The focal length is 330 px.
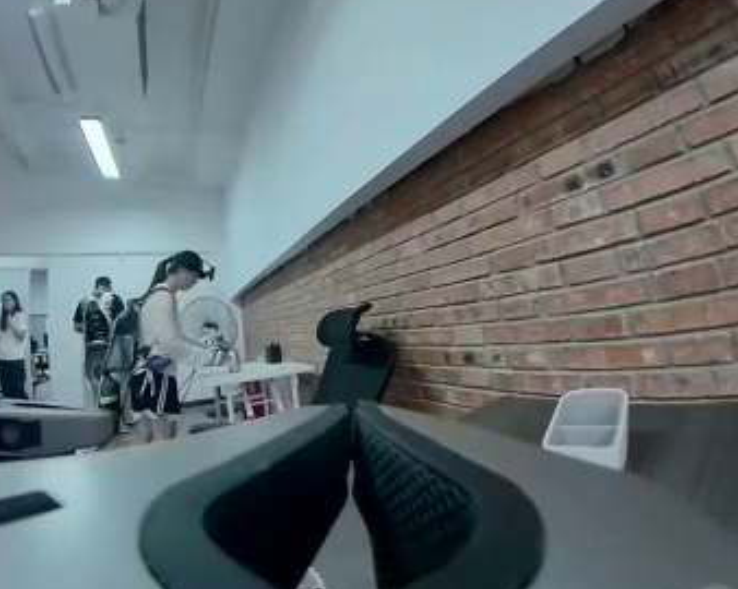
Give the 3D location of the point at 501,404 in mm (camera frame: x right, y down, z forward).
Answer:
(308, 264, 742)

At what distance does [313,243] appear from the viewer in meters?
1.865

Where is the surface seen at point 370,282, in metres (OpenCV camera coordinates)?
(0.005, -0.048, 1.345)

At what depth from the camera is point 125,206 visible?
3848 millimetres

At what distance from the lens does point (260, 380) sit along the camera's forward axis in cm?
190.5

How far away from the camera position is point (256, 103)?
243.4 cm

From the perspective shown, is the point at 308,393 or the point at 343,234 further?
the point at 308,393

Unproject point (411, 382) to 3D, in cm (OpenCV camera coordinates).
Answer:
(15.0, 31.5, 116.1)

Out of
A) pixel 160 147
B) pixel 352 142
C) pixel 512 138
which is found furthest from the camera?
pixel 160 147

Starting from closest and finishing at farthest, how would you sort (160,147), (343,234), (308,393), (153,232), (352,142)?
(352,142) < (343,234) < (308,393) < (160,147) < (153,232)

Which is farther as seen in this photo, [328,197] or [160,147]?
[160,147]

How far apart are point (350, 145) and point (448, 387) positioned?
0.896 meters

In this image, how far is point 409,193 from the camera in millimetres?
1070

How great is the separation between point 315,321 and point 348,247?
0.618 metres

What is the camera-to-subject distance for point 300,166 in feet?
5.217

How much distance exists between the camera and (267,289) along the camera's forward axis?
293.6cm

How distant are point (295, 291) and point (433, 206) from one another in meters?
1.431

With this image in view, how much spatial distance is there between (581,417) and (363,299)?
3.415 ft

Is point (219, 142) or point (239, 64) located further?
point (219, 142)

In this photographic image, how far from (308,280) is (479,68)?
1.568 meters

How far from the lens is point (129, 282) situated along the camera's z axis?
3.835 meters

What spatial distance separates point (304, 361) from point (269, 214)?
40.46 inches

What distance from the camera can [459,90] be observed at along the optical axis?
0.654m
